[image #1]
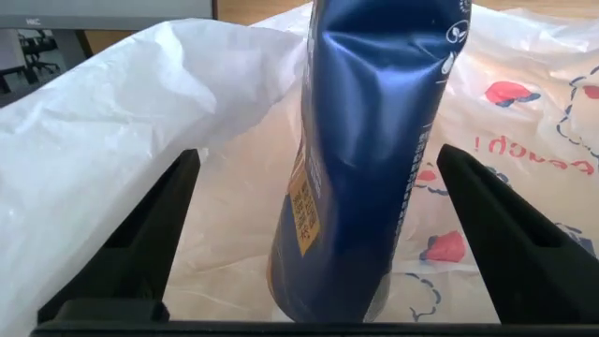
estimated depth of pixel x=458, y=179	10.8 cm
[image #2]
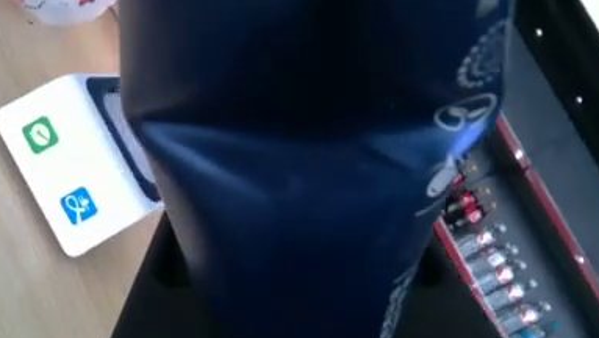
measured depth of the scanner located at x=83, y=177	27.8 cm
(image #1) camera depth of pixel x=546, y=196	17.7 cm
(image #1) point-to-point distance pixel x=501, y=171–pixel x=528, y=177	1.4 cm
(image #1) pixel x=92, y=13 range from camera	35.8 cm
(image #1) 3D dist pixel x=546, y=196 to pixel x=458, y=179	11.2 cm
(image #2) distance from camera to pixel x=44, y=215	28.4 cm
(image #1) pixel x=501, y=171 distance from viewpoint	18.9 cm
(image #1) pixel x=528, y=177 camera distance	18.1 cm
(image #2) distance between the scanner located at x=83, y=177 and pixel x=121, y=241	8.8 cm
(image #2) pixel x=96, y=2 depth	45.5 cm
